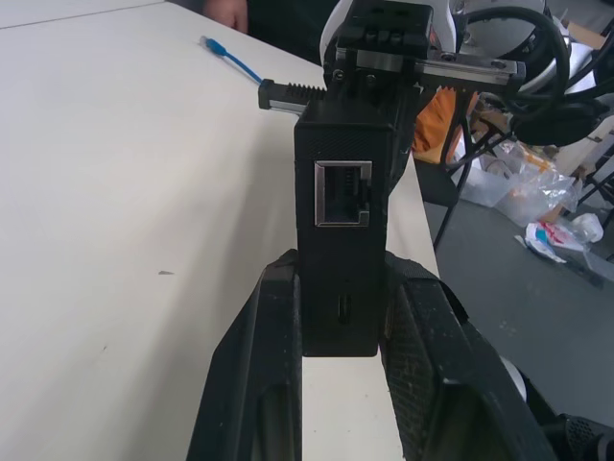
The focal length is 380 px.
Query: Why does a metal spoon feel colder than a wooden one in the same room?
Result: Metal conducts heat away from your hand faster than wood does, so it feels colder even at the same temperature.
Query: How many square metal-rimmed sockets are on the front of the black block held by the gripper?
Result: Just one.
Query: Length of the straight line joining the spot at pixel (361,35) and the spot near (341,240)? No need to be exact.
Result: 11 cm.
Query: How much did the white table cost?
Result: I can't tell what the table cost from a photo.
Query: quick check: the spot near (341,240) or the spot at pixel (361,35) closer to cam?
Result: The spot near (341,240).
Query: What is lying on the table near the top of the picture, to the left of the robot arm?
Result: It is the end of a blue cable with a plug on it.
